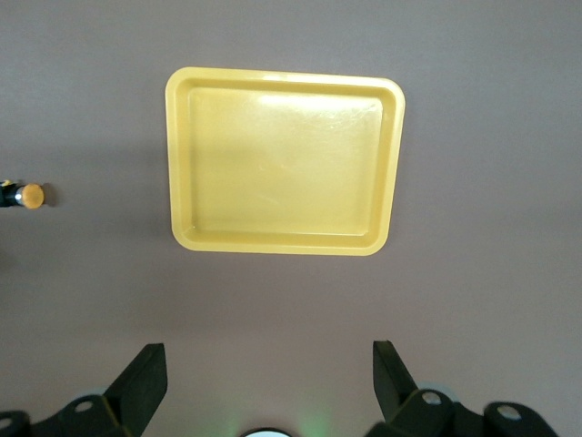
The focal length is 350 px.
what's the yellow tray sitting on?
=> a plain grey surface
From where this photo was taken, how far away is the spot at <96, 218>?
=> 55.2 centimetres
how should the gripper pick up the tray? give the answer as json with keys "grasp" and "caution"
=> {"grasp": "pinch the raised rim along one edge", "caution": "grip gently and keep it level"}
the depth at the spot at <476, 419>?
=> 10.1 centimetres
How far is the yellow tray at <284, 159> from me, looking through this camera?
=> 53.5 centimetres
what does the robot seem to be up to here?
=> probably reaching for the tray
